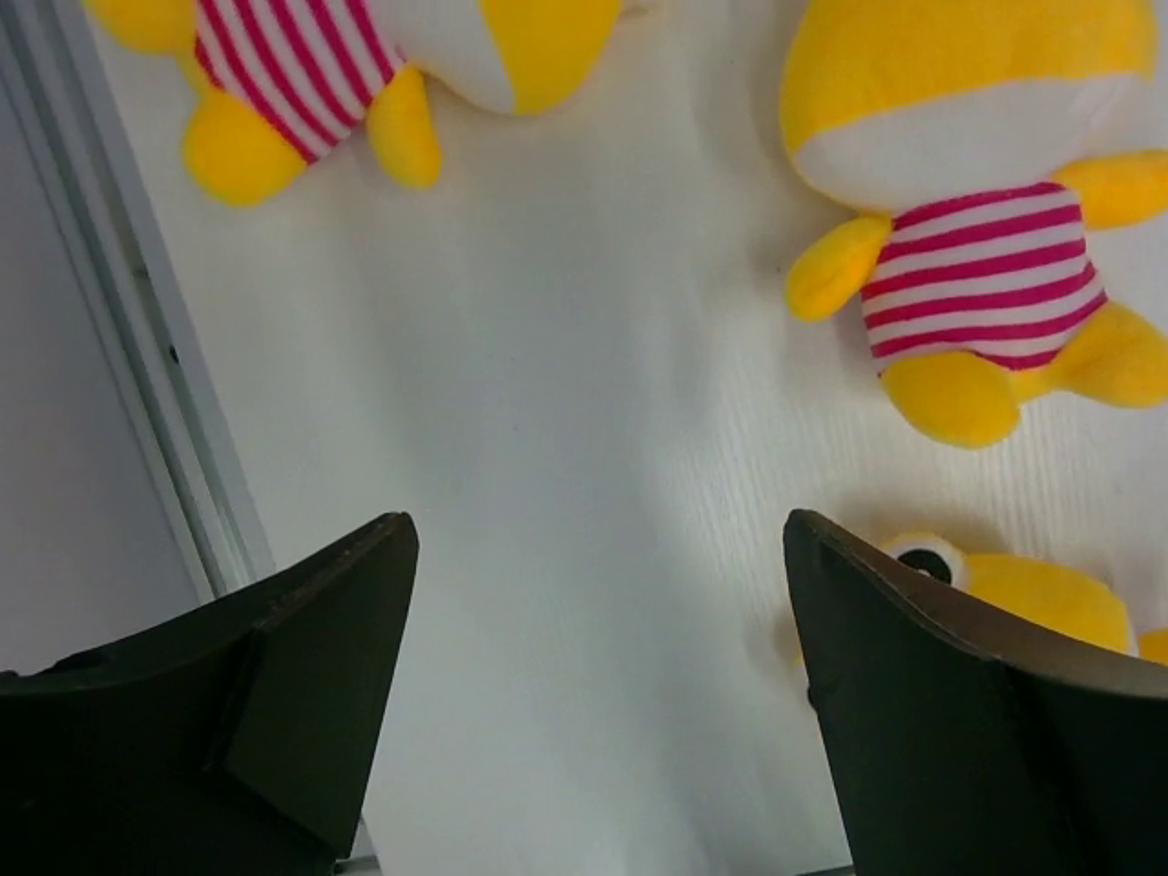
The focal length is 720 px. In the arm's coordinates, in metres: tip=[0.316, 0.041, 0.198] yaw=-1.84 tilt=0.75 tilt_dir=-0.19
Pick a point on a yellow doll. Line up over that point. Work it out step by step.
Yellow doll: pixel (946, 119)
Where the gripper would land: (632, 430)
Error right in the image ≈ 0.105 m
Error up in the image ≈ 0.112 m
Image right, in the arm's axes = (cos(yaw), sin(yaw)) = (cos(-1.84), sin(-1.84)) = (-0.266, -0.964)
Image up, in the arm's axes = (-sin(yaw), cos(yaw)) = (0.964, -0.266)
Move = error right × image right + error up × image up = 0.105 × (-0.266, -0.964) + 0.112 × (0.964, -0.266) = (0.080, -0.131) m
Goal = tip + move = (0.316, 0.041) + (0.080, -0.131) = (0.396, -0.090) m
Length of the move = √(0.080² + (-0.131)²) = 0.153 m
Already lined up (within 0.02 m)? 0.153 ≥ 0.02, so no
